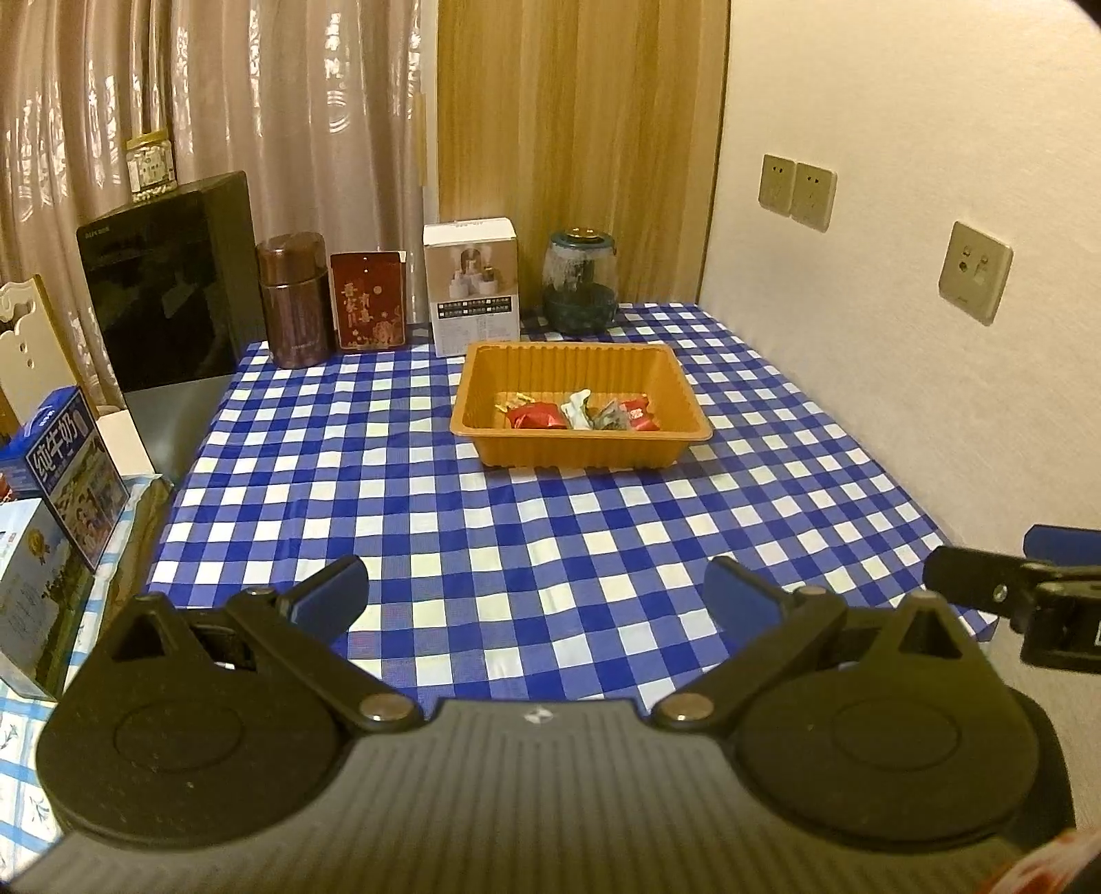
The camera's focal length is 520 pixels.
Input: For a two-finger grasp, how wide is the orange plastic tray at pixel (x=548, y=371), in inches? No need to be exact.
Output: 11
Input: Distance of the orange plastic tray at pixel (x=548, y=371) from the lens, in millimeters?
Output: 690
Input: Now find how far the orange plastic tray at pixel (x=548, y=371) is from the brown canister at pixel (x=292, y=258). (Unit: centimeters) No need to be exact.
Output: 41
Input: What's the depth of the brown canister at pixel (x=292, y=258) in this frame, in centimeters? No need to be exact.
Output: 66
